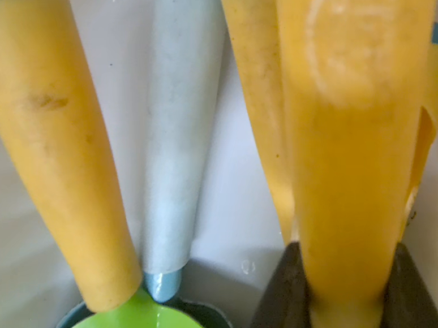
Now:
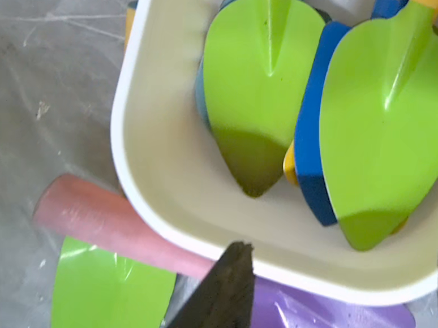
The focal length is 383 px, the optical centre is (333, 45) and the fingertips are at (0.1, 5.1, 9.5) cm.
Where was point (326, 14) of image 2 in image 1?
[216, 319]
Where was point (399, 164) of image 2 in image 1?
out of view
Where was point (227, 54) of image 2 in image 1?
out of view
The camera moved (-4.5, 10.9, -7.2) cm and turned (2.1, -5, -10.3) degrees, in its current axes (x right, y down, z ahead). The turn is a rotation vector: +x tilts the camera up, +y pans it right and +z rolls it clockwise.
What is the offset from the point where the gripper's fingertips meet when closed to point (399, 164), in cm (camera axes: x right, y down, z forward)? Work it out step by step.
Match in image 1: out of view, so can't triangulate
Depth ~ 19.0 cm
Right of the camera ~ 3.3 cm
Down from the camera ~ 5.5 cm
From the fingertips = (right, down, depth) - fingertips = (3.3, 5.5, 19.0) - (0.1, 5.1, 9.5) = (3.2, 0.4, 9.5) cm
Between the fingers? no
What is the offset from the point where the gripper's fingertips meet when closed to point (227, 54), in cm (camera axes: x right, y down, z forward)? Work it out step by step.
Match in image 1: out of view, so can't triangulate
Depth ~ 21.2 cm
Right of the camera = (x - centre x) * depth / focal length = (227 - 333) * 21.2 / 383 = -5.9 cm
Down from the camera = (y - centre y) * depth / focal length = (54 - 45) * 21.2 / 383 = 0.5 cm
From the fingertips = (right, down, depth) - fingertips = (-5.9, 0.5, 21.2) - (0.1, 5.1, 9.5) = (-6.0, -4.6, 11.7) cm
Between the fingers? no
